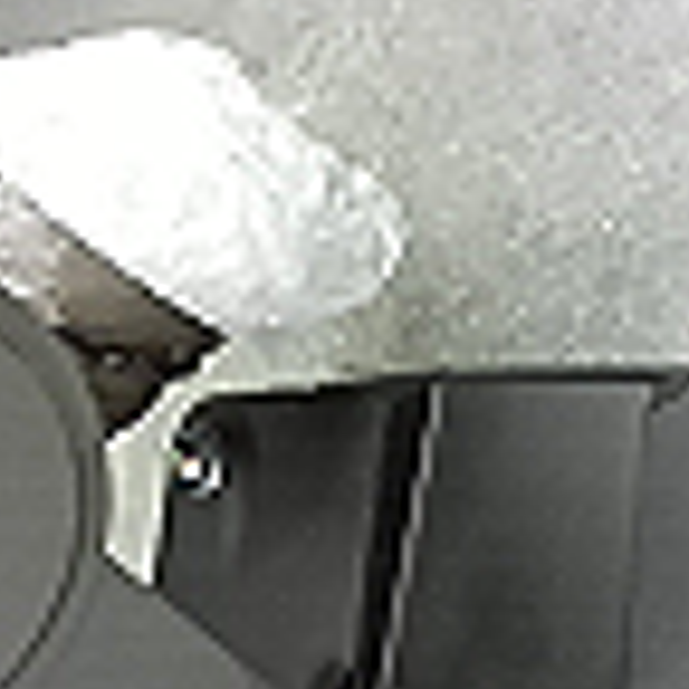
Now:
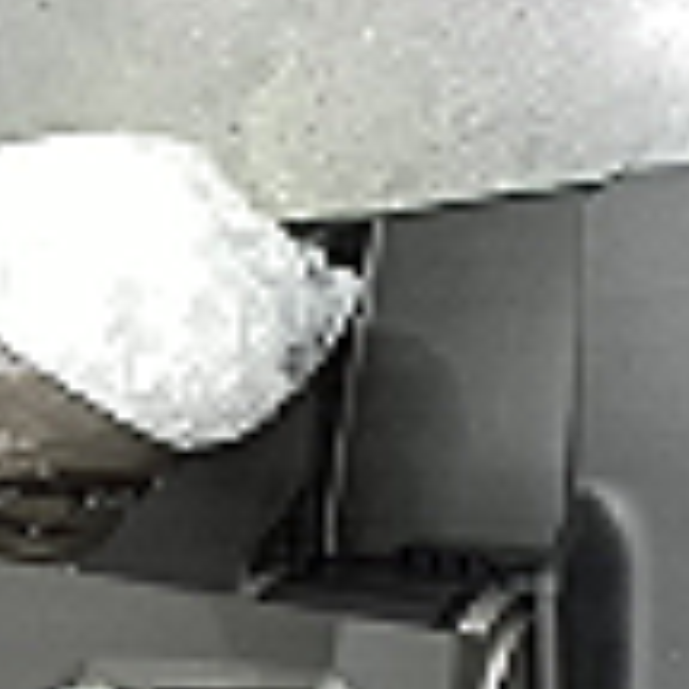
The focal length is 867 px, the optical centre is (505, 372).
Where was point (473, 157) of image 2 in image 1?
[554, 283]
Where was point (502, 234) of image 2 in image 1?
[566, 417]
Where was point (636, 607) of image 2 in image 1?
out of view
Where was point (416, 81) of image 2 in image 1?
[500, 199]
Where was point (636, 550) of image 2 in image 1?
out of view
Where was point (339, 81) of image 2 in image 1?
[425, 193]
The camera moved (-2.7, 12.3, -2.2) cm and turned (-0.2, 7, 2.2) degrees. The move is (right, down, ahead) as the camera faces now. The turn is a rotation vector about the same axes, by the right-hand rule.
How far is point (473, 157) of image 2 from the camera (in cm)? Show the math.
Match in image 1: (554, 283)
Lens distortion: small
Without the rotation = (554, 283) rotated by (0.2, -7, -2.2) degrees = (444, 280)
Shift in y = 280 - 157 = 123 px
Pixels from centre = 280 - 372 = -92 px
Depth = (focal length · move down - pixels from centre · move ahead) / shift = (867 · 12.3 - (-92) · (-2.2)) / 123 = (10664.1 - 202.4) / 123 = 10461.7 / 123 = 85.1 cm
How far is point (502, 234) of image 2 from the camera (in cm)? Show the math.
Match in image 1: (566, 417)
Lens distortion: small
Without the rotation = (566, 417) rotated by (0.2, -7, -2.2) degrees = (462, 414)
Shift in y = 414 - 234 = 180 px
Pixels from centre = 414 - 372 = 42 px
Depth = (focal length · move down - pixels from centre · move ahead) / shift = (867 · 12.3 - 42 · (-2.2)) / 180 = (10664.1 - (-92.4)) / 180 = 10756.5 / 180 = 59.8 cm
